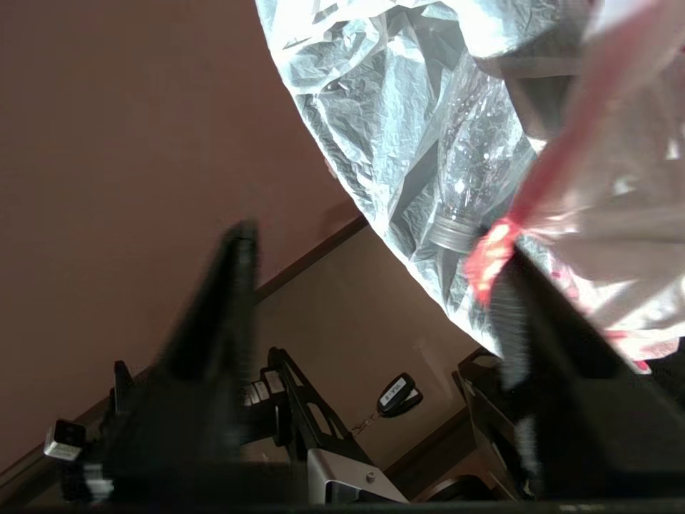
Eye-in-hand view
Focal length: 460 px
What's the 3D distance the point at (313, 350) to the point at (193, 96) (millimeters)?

around 532 millimeters

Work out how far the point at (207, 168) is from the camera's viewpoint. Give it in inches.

around 27.8 inches

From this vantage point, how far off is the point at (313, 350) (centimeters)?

around 94.7 centimeters

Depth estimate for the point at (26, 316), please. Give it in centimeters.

around 70.9 centimeters

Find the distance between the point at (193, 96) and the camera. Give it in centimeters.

around 66.8 centimeters

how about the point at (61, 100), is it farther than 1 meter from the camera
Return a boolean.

false

